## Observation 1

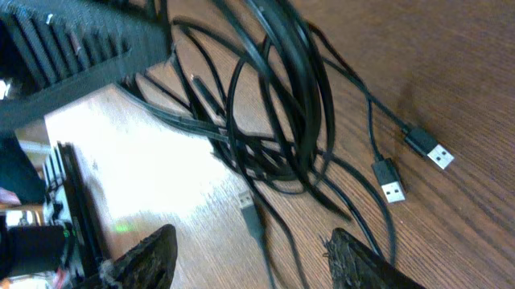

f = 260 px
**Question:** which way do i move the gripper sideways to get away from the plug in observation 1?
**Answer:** left

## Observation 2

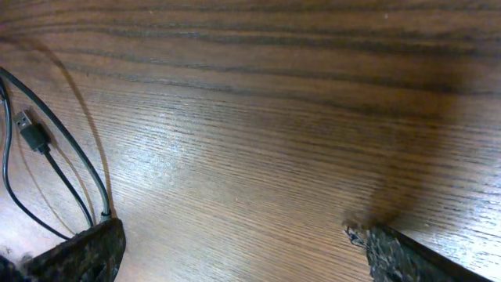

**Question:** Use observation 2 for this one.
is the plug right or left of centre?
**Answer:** left

